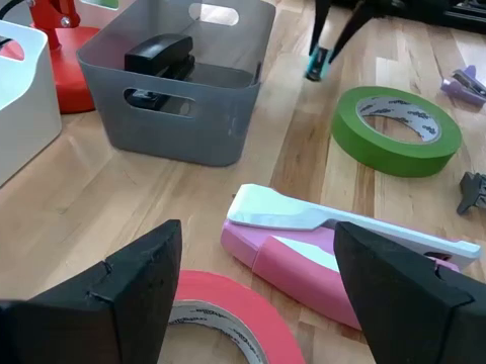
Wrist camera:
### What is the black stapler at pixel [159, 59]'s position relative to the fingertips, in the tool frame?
7.8 cm left, 6.2 cm up, 23.6 cm forward

